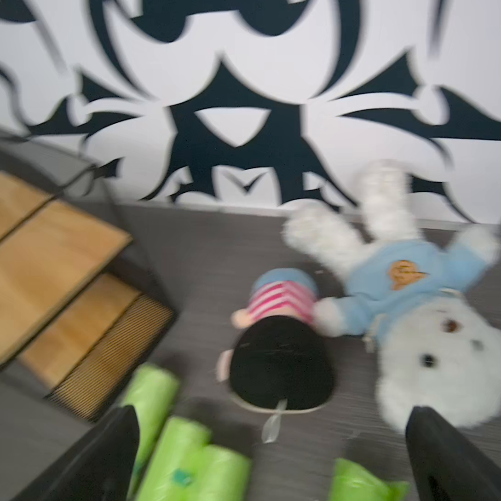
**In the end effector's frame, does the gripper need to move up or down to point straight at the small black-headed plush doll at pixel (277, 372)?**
Move the gripper down.

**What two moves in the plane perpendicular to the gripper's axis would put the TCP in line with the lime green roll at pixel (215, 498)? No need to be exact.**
Shift 6cm to the left and 23cm down.

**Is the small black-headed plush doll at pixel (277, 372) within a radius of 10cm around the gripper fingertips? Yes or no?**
No

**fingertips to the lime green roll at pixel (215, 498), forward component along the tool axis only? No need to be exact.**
About 9cm along the axis.

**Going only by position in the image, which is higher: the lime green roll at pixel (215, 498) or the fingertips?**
In the image, the fingertips appear higher than the lime green roll at pixel (215, 498).

